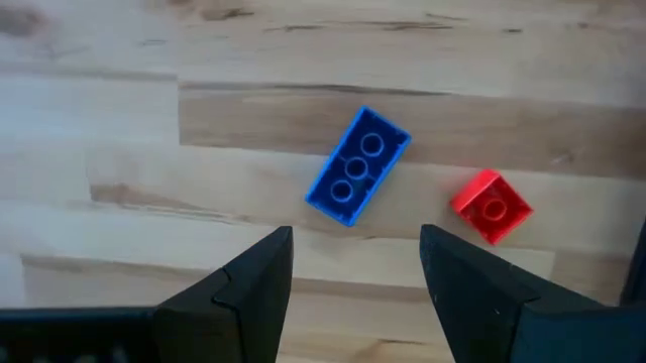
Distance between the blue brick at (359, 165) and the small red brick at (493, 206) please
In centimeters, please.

8.2 cm

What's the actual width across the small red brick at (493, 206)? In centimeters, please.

3.7 cm

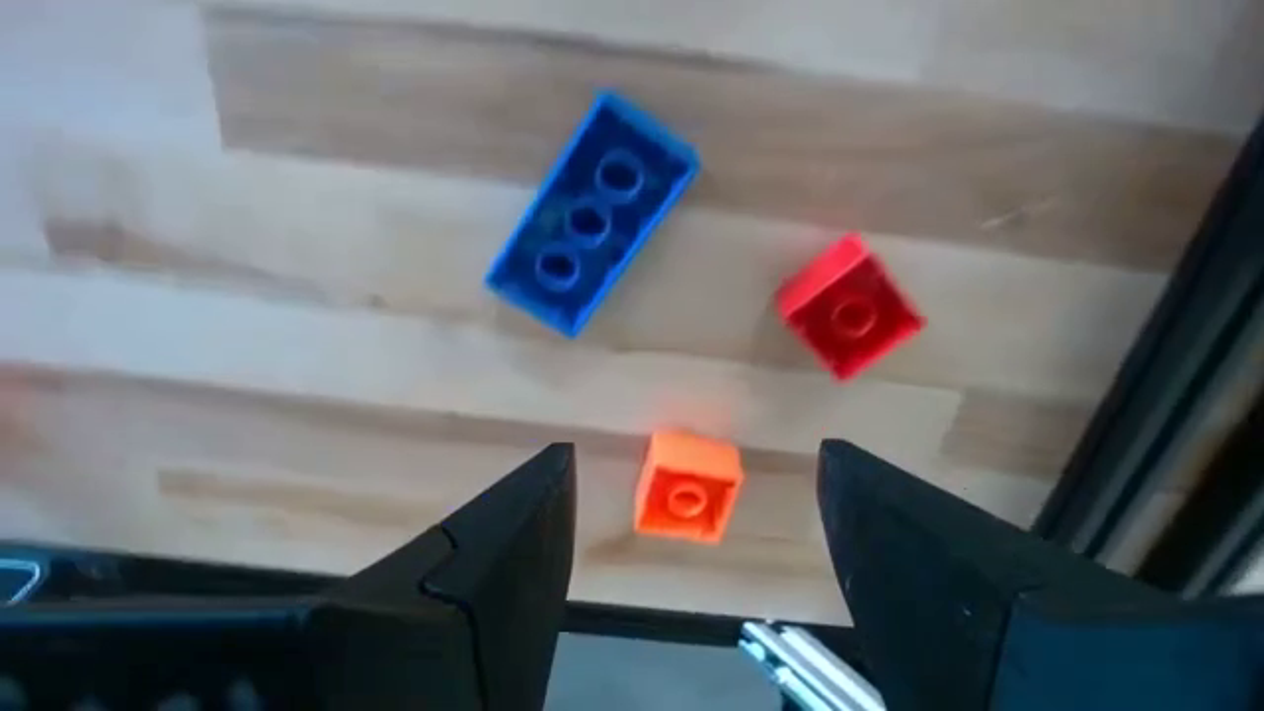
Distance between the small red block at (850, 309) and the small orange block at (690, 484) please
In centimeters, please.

8.3 cm

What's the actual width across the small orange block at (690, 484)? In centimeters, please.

3.5 cm

